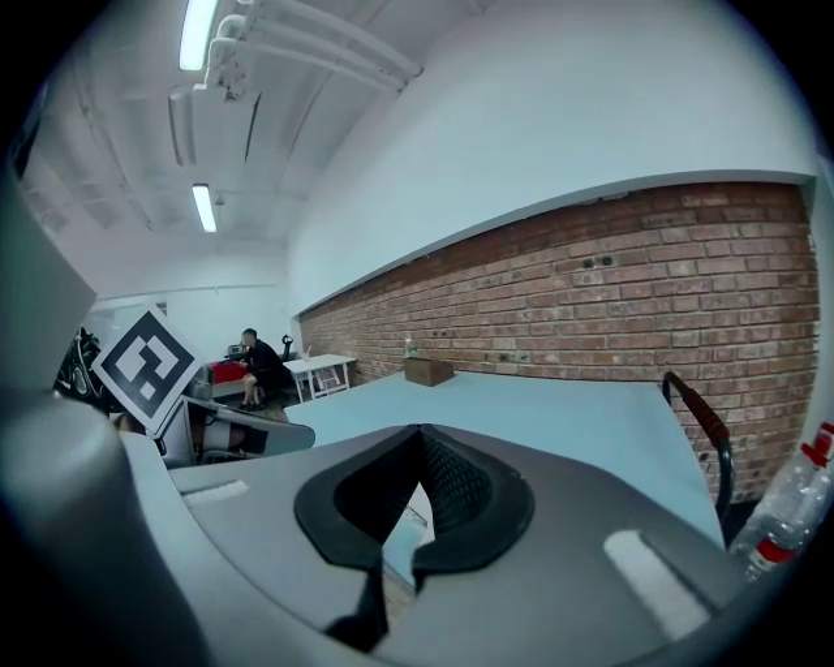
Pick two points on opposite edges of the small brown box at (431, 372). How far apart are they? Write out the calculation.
True size ~ 23.8 cm
Edge pixels: (404, 372), (454, 372)
Size in the image = 454 - 404 = 50 px
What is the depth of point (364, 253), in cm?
134.0
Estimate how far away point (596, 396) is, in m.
0.486
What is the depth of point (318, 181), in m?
2.023
